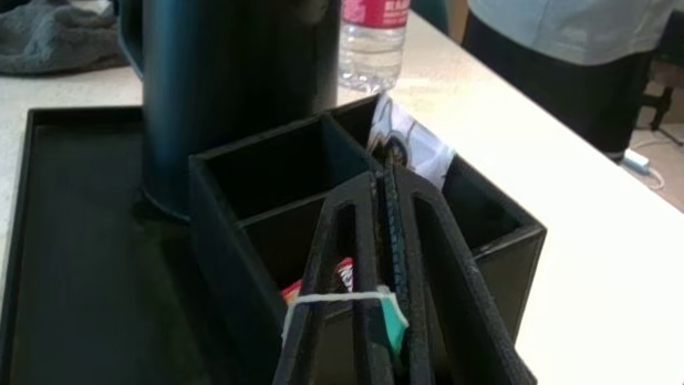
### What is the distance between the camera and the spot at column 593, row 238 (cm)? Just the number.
48.8

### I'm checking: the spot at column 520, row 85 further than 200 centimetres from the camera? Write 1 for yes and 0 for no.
0

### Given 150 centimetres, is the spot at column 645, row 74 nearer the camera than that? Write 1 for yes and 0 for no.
1

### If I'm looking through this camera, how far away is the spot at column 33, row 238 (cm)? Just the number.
42.8

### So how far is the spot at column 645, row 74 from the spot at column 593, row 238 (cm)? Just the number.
77.4

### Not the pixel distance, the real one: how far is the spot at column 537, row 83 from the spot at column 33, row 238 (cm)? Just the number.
87.7

